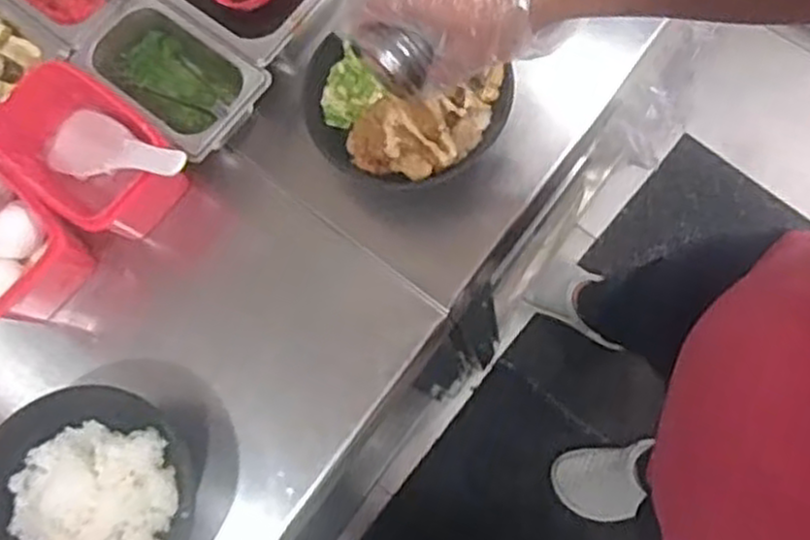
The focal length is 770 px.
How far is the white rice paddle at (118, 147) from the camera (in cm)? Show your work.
Edge pixels: (57, 130), (179, 174)
Physical size: about 11.5 cm
Size in the image = sqrt((179 - 57)^2 + (174 - 130)^2) = 130 px
Distance = focal length * physical size / size in the image = 770 * 11.5 / 130 = 68.1 cm
